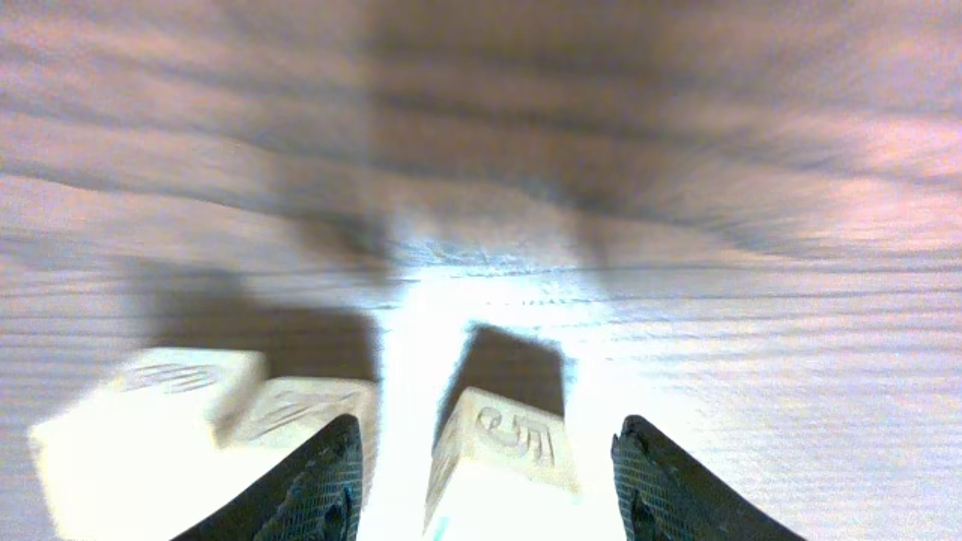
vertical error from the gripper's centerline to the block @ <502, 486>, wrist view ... Down by 1.2 centimeters.
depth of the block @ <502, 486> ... 10.1 centimeters.
